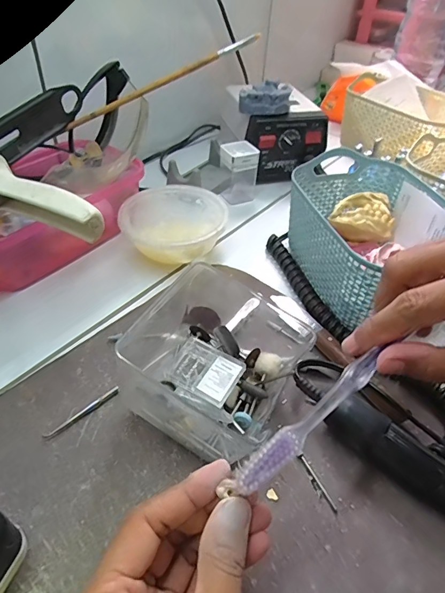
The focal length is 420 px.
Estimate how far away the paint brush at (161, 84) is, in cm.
40.0
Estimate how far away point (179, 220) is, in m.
0.400
